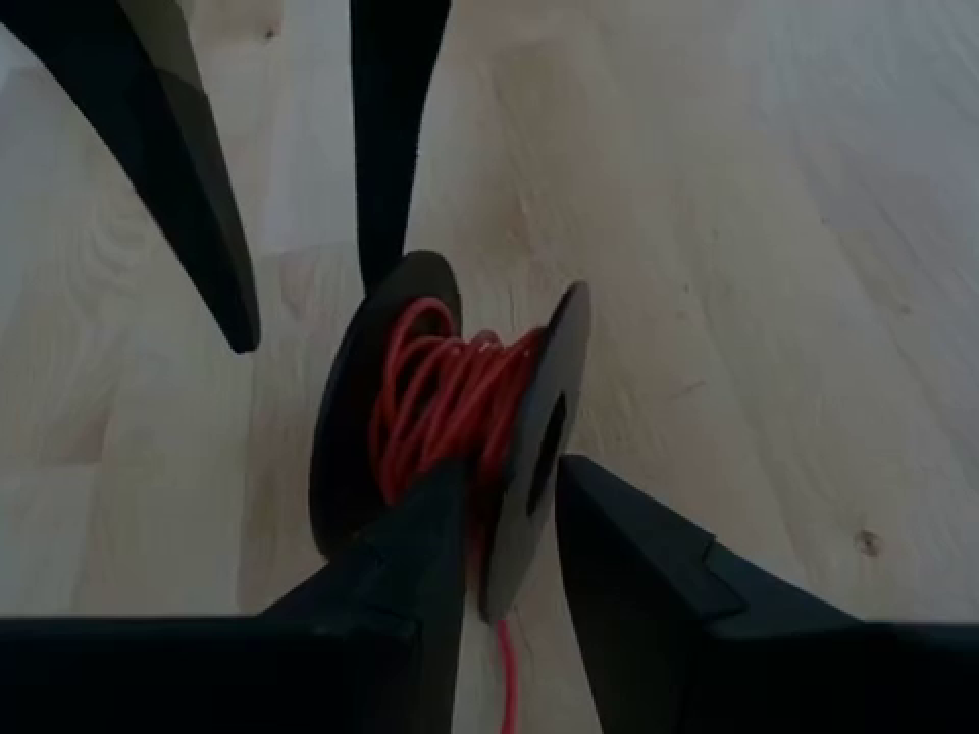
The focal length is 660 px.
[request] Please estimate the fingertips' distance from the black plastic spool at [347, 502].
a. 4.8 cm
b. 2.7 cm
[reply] b. 2.7 cm
